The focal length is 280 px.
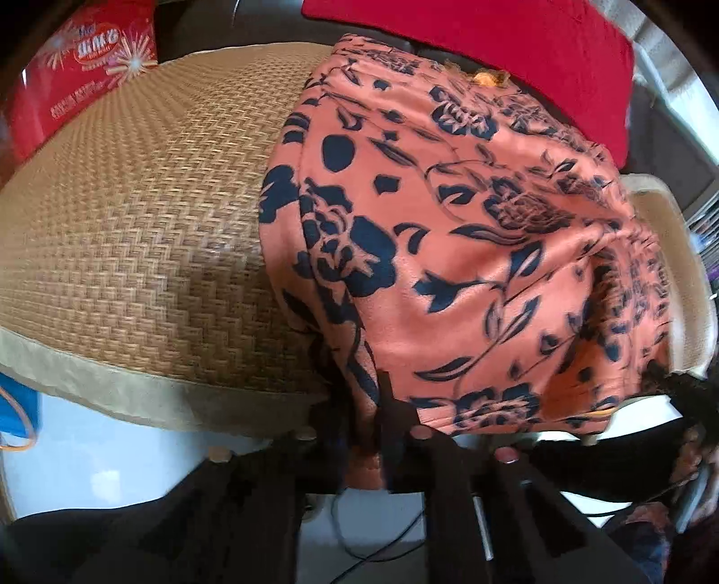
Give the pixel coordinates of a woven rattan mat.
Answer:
(135, 225)

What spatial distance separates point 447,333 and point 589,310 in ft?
0.348

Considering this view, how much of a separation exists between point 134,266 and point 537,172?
0.308 m

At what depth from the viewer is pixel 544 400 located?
12.6 cm

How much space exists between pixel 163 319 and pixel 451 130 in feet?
0.815

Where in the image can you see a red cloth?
(517,59)

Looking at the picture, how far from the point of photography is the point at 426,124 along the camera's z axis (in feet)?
0.619

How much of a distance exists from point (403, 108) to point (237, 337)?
8.53 inches

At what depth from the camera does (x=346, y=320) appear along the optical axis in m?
0.097

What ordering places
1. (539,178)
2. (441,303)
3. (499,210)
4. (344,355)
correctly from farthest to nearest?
(539,178) > (499,210) > (441,303) > (344,355)

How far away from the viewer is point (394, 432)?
77 mm

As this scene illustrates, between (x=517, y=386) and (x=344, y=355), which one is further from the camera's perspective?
(x=517, y=386)

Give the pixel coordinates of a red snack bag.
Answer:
(77, 77)

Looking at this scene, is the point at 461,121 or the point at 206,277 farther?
the point at 461,121

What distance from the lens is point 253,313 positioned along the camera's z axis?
12.7 centimetres

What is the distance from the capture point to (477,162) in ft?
0.573

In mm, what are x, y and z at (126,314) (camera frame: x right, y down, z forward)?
(-125, 3, 110)

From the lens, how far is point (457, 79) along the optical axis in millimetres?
251

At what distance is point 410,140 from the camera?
16.9cm

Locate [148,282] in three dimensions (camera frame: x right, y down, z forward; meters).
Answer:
(-0.106, -0.013, 0.110)
